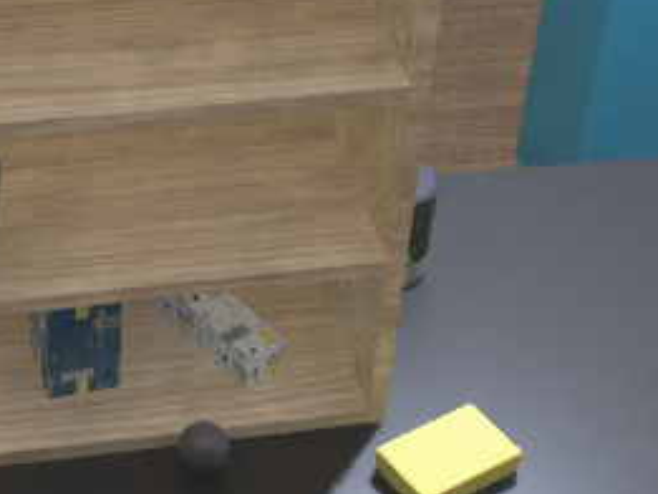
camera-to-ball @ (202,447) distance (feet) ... 4.8
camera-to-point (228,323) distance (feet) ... 5.1
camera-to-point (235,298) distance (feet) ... 5.2
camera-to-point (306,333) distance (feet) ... 5.3
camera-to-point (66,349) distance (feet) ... 4.9
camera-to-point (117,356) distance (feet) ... 4.9
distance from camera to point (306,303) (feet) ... 5.4
